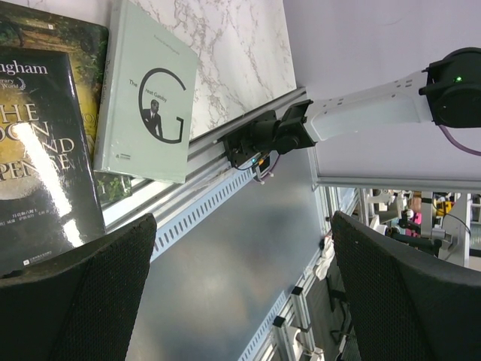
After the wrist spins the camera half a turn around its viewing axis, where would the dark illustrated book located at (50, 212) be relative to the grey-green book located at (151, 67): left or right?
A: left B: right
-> B
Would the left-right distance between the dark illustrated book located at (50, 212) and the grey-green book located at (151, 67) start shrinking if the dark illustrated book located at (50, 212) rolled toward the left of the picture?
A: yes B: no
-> B
